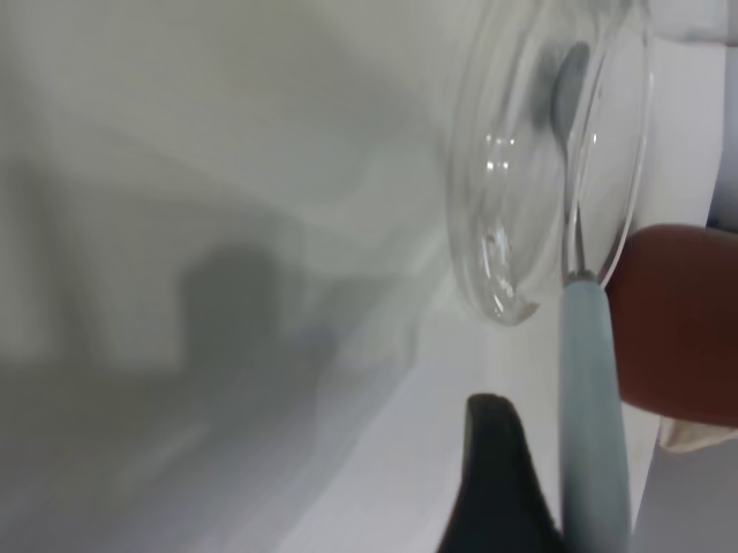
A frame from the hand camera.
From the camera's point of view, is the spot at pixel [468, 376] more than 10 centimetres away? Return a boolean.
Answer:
True
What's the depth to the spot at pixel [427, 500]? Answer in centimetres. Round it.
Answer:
Depth: 19 centimetres.
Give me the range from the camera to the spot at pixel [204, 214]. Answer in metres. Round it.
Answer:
Close to 0.09 metres.
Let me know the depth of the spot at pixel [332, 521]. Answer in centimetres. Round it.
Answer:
Looks like 14 centimetres.
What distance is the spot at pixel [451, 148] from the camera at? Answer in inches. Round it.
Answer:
Maybe 6 inches.
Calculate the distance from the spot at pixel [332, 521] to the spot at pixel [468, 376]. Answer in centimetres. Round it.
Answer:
Looks like 7 centimetres.
